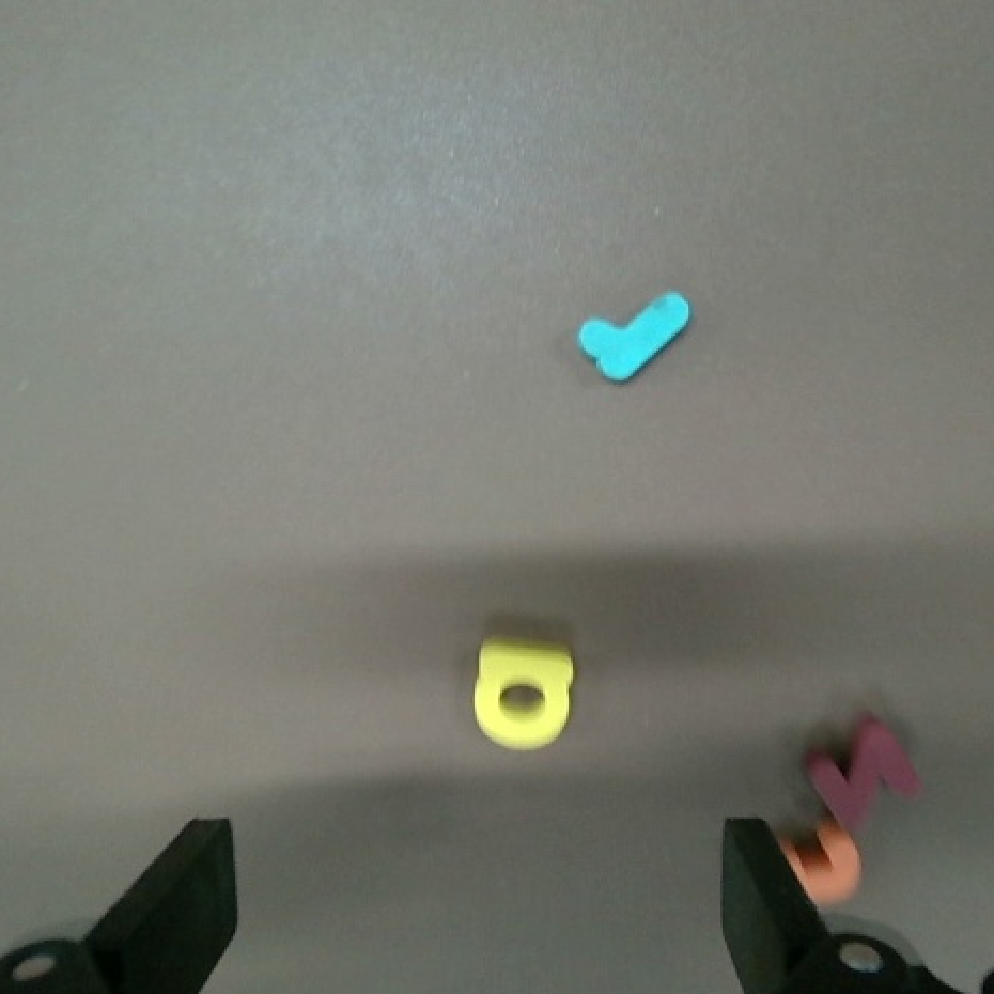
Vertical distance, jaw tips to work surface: 5.5 cm
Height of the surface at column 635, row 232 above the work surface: 0.0 cm
